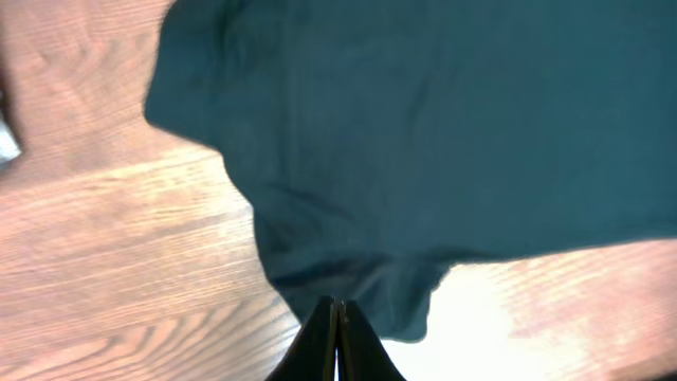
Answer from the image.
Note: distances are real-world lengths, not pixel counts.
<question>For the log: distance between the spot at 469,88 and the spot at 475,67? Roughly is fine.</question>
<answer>Just about 2 cm.</answer>
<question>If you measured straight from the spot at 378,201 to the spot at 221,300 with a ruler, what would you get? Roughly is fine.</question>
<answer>Just about 19 cm.</answer>
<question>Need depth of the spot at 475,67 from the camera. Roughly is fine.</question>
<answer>It's about 36 cm away.</answer>
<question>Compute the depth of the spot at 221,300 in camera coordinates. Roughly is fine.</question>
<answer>It's roughly 34 cm from the lens.</answer>
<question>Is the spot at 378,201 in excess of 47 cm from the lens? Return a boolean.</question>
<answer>false</answer>
